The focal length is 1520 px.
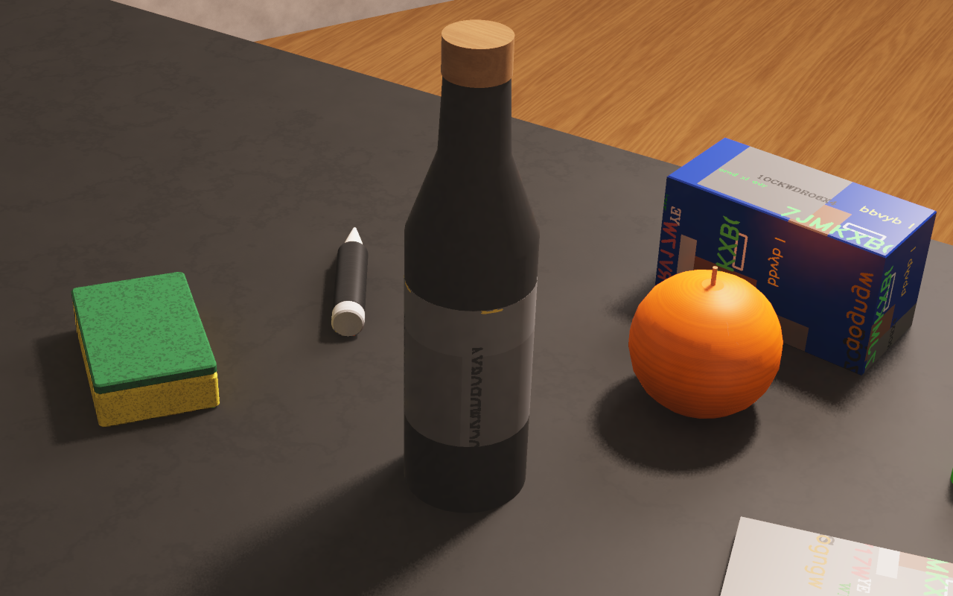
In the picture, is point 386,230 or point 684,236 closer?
point 684,236

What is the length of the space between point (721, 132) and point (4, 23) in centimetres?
204.6

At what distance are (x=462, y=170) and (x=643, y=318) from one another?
0.559 ft

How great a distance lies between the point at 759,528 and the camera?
0.70 m

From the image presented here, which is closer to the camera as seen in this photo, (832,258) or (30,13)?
(832,258)

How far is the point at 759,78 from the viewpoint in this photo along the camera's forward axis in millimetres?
3266

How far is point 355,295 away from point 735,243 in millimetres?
213

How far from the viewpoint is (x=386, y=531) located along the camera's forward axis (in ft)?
2.33

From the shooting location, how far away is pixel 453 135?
0.63 m

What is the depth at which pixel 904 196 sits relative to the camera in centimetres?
284.4

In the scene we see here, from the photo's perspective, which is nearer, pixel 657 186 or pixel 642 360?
pixel 642 360

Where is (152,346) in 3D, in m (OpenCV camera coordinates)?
(-0.167, 0.025, 0.782)

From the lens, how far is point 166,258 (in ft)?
2.97

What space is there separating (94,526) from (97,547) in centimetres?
1.5

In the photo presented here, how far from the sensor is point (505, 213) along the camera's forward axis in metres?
0.65

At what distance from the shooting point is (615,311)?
34.30 inches

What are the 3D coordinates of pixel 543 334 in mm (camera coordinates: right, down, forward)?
(37, 20, 850)
